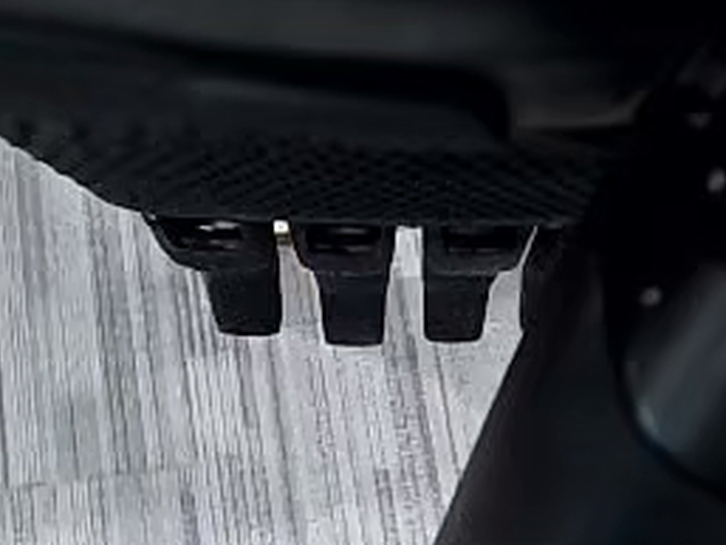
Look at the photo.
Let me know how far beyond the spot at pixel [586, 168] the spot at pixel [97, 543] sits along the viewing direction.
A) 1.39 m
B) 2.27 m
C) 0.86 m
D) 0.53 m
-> D)
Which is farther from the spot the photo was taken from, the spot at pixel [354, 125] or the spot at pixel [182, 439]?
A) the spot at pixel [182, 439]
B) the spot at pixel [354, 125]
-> A)
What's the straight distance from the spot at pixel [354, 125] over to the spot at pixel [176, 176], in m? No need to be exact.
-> 0.02 m
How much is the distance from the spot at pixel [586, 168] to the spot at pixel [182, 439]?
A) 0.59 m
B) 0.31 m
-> A)
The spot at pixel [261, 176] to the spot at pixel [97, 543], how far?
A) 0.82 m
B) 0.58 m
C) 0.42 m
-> B)
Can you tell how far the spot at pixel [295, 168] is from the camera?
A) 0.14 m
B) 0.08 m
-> B)
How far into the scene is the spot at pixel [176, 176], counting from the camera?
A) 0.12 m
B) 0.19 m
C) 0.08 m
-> C)
